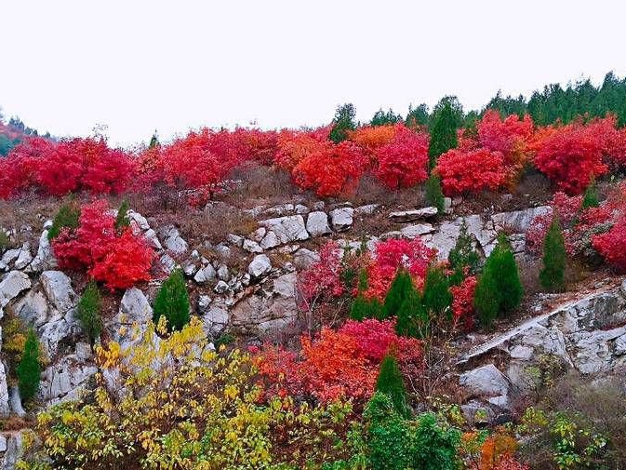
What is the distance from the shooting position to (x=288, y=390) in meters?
20.1

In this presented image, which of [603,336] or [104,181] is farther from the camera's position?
[104,181]

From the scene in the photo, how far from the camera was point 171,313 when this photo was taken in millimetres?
24904

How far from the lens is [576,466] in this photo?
15579mm

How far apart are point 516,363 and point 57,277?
19.1 m

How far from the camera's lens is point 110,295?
2650 cm

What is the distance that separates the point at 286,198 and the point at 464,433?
60.9 feet

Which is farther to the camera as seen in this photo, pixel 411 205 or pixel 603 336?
pixel 411 205

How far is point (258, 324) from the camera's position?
2751 cm

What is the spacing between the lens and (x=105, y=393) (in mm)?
14869

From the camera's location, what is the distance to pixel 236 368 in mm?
15392

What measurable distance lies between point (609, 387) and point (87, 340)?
19419 mm

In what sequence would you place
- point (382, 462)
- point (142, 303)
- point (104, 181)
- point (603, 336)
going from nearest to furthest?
point (382, 462), point (603, 336), point (142, 303), point (104, 181)

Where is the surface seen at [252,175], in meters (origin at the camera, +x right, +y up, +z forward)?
(-3.55, 3.51, 35.51)

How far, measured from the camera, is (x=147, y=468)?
15.6 meters

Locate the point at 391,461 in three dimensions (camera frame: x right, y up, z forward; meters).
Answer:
(1.73, -5.00, 13.17)

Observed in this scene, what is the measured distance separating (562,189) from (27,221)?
89.8 ft

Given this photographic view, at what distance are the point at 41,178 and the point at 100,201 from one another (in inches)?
216

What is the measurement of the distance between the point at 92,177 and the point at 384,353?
18972 mm

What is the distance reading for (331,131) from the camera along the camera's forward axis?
38269mm

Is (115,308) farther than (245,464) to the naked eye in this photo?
Yes

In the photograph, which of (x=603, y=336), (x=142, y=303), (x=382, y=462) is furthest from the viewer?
(x=142, y=303)

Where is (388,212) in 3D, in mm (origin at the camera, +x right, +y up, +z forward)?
(4112, 1217, 32458)
